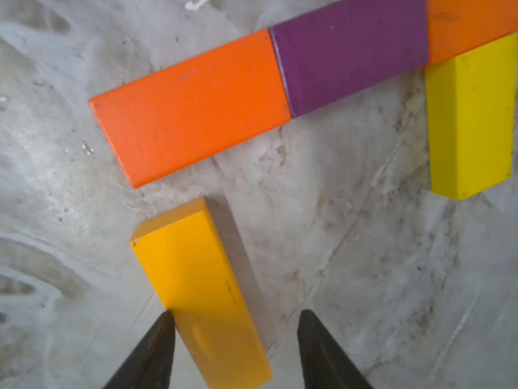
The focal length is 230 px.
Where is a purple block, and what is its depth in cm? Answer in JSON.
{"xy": [349, 54], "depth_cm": 8.2}
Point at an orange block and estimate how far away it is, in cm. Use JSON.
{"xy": [191, 106], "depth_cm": 7.6}
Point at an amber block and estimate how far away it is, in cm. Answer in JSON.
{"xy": [199, 289], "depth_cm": 9.4}
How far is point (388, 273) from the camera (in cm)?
13.3
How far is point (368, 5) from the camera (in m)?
0.080
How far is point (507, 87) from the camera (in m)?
0.099
